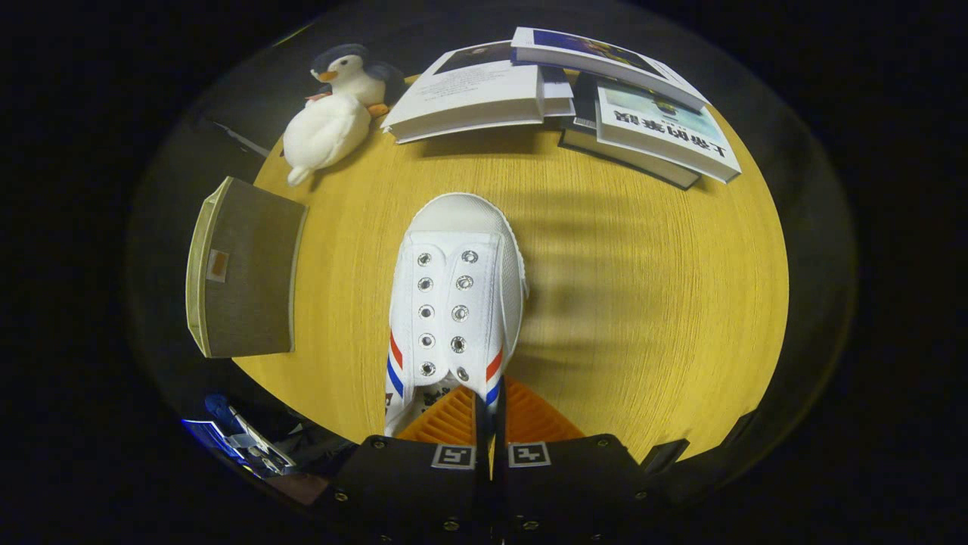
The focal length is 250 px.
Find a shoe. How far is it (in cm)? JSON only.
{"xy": [458, 296], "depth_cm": 12.9}
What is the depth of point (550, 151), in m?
0.25
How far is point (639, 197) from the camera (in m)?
0.23
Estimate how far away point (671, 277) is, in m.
0.21
